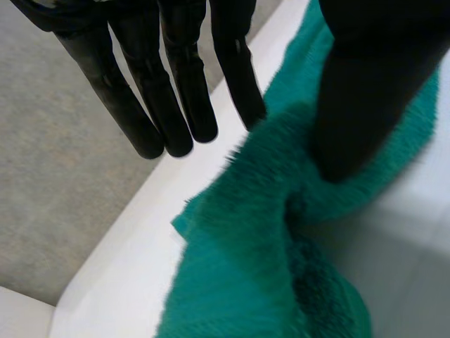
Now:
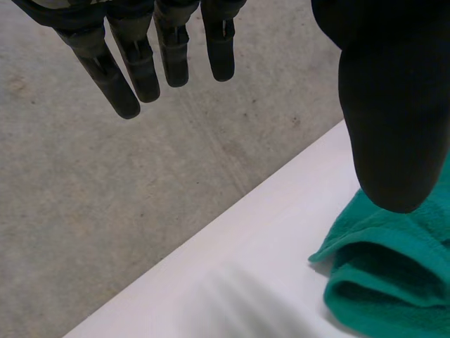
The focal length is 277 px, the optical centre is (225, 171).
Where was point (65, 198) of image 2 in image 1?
[42, 135]
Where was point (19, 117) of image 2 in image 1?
out of view
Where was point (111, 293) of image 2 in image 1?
[119, 209]
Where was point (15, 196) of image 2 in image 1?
out of view
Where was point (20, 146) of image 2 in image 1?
out of view
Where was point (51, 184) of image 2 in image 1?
[22, 125]
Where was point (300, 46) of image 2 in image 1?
out of view
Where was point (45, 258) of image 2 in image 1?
[47, 194]
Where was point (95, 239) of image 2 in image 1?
[85, 166]
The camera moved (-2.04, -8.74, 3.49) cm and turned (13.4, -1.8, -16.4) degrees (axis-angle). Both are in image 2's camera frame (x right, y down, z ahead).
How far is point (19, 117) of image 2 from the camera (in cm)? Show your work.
In image 1: out of view, so can't triangulate
Estimated depth: about 46.7 cm
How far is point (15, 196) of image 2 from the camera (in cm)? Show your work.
In image 1: out of view, so can't triangulate
Estimated depth: about 47.0 cm
